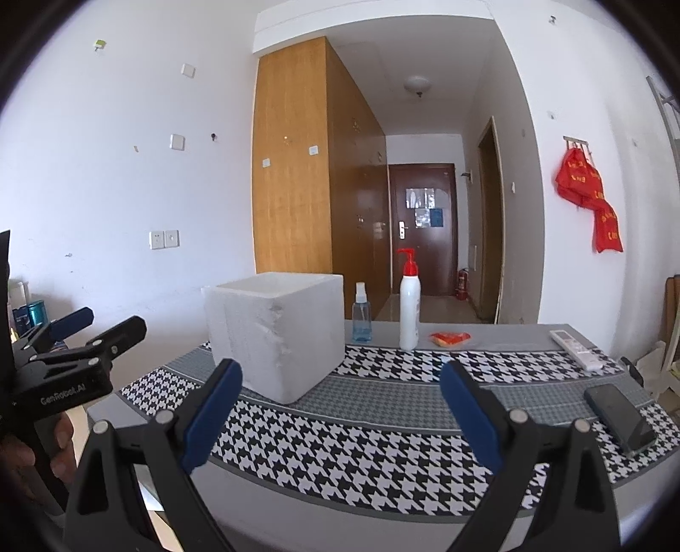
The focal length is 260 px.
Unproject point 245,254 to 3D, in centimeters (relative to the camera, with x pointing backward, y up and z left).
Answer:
(-168.3, 23.7, 64.4)

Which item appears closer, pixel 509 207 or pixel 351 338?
pixel 351 338

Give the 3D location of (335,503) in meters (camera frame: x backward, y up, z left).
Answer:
(-0.178, -0.197, 0.004)

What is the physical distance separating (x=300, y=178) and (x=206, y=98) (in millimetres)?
841

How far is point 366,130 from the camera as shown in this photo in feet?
7.87

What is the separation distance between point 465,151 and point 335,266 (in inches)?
117.78

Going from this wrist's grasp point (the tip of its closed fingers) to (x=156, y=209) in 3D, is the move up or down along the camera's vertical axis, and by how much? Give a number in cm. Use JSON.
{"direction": "up", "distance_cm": 41.9}

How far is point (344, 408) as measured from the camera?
0.33 metres

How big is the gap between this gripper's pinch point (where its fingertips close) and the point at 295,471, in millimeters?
185

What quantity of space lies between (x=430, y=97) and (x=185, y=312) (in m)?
3.11

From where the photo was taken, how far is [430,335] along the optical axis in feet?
1.72

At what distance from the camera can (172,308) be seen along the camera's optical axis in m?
1.12

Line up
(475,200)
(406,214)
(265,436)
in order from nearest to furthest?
1. (265,436)
2. (475,200)
3. (406,214)

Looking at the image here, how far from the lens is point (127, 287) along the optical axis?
34.20 inches

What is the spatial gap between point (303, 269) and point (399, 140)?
307.9 cm

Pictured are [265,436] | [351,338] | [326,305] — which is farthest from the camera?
[351,338]

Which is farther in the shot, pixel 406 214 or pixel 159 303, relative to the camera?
pixel 406 214

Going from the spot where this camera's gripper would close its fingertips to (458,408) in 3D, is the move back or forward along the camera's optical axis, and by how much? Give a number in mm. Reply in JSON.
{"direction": "back", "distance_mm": 43}

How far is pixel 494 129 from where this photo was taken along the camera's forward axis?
63.37 inches

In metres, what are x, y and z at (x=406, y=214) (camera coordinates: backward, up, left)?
(-3.739, 1.129, -0.996)

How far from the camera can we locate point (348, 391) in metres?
0.37

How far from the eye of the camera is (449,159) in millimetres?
3339

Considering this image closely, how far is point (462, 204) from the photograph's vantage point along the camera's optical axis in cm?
343.4

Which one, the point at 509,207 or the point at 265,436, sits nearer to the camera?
the point at 265,436

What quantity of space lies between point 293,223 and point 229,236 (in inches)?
16.66

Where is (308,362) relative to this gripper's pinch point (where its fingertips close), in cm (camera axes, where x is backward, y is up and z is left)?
(-23.9, -7.1, 4.7)

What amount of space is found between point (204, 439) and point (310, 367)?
1.022ft
